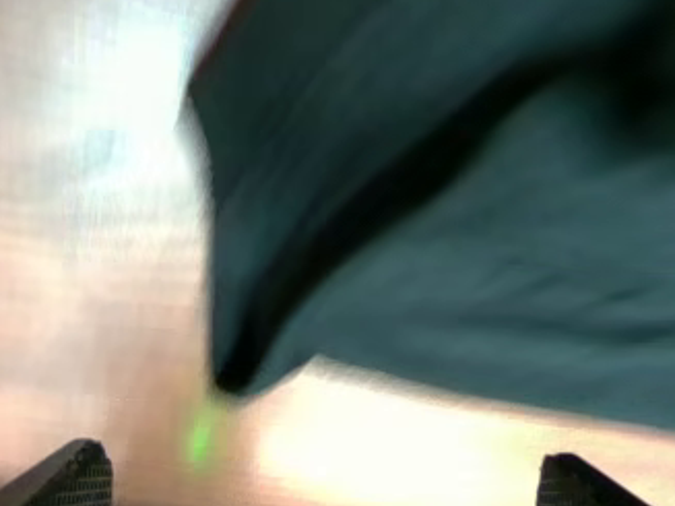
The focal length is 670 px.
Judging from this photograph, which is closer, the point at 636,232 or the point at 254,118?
the point at 254,118

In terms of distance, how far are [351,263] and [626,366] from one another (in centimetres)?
10.7

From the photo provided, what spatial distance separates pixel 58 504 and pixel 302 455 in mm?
187

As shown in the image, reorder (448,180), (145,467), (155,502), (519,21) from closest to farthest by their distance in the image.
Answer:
(519,21)
(448,180)
(145,467)
(155,502)

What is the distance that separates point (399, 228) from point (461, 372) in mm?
74

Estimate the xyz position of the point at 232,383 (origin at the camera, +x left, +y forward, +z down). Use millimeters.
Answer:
(34, 216, 42)

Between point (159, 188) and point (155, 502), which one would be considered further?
point (155, 502)

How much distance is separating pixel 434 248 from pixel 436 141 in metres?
0.031

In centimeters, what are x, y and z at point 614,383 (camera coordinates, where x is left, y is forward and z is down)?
(-9.2, 22.4, 4.3)

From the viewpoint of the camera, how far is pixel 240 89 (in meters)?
0.138

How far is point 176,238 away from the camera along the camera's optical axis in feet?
0.559

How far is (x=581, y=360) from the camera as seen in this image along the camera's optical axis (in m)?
0.213

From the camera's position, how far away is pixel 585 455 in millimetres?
264

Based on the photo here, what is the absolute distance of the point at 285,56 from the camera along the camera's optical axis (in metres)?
0.132

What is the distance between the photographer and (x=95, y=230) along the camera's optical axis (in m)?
0.168

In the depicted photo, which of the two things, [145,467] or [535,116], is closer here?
[535,116]

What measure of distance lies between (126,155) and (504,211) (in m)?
0.088

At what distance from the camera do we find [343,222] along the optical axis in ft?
0.535

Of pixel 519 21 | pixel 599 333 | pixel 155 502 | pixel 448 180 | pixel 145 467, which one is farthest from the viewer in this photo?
pixel 155 502

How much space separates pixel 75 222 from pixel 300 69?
0.072 meters

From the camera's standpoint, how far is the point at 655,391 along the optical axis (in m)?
0.229

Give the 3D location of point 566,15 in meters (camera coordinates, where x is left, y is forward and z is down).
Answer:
(-0.044, 0.127, -0.045)

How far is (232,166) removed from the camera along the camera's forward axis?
0.151 metres
